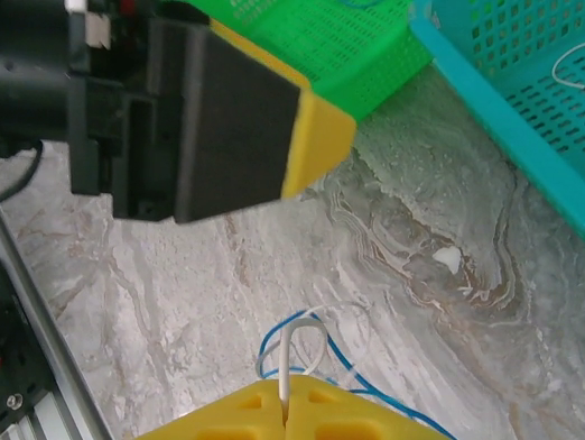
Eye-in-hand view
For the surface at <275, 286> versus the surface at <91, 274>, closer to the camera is the surface at <275, 286>.
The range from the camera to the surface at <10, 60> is 0.144 m.
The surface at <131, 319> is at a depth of 0.395 m.
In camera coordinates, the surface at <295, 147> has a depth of 0.138 m.
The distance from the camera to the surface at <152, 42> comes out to 0.120 m.
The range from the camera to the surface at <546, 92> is 0.358 m.
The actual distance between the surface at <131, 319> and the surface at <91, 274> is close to 0.077 m.
